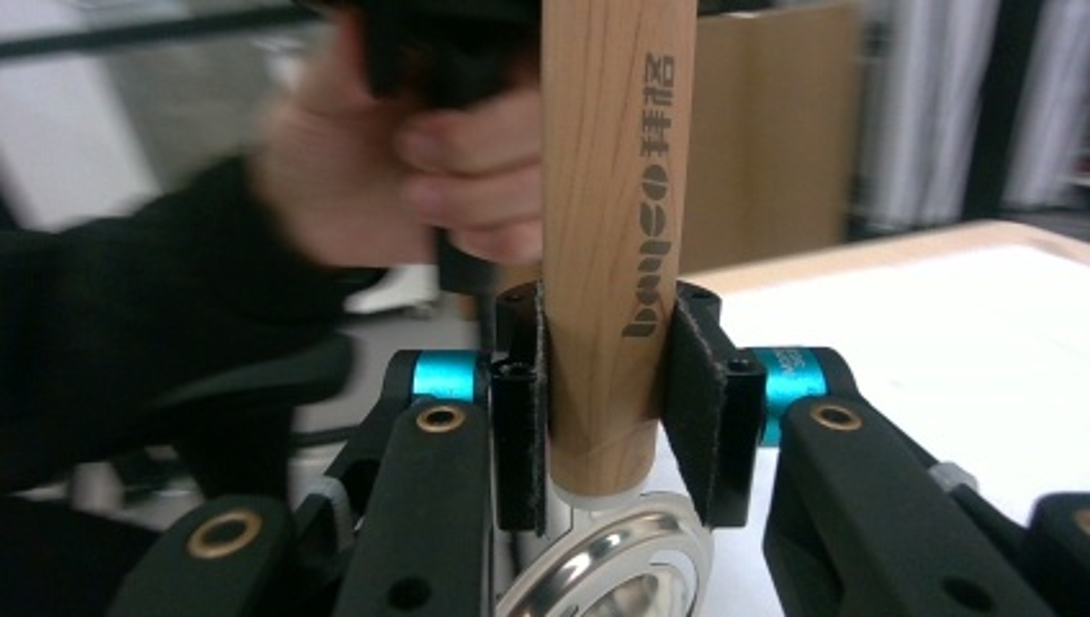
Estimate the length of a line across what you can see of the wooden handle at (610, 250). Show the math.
Physical size ≈ 2.2 cm
Endpoints: (546, 250), (677, 250)
Apparent size = 677 − 546 = 131 px
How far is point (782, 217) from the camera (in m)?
2.018
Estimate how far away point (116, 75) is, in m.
1.995
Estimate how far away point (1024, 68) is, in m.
1.152
